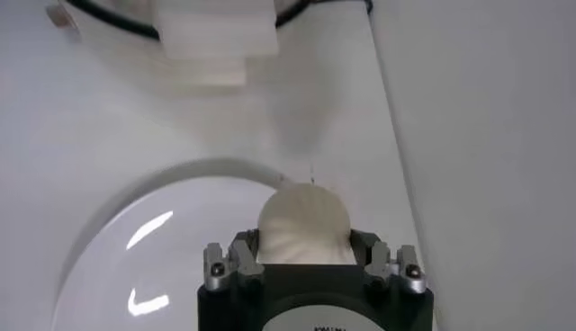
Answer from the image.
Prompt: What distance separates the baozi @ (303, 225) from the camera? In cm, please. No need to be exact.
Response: 23 centimetres

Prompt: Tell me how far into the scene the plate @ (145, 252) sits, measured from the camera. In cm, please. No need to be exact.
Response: 33 centimetres

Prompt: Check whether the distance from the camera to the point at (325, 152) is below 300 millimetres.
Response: no

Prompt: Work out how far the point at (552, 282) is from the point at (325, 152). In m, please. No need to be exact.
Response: 0.28 metres

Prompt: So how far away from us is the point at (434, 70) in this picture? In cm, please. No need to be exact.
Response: 39 centimetres

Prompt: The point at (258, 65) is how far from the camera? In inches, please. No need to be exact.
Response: 16 inches

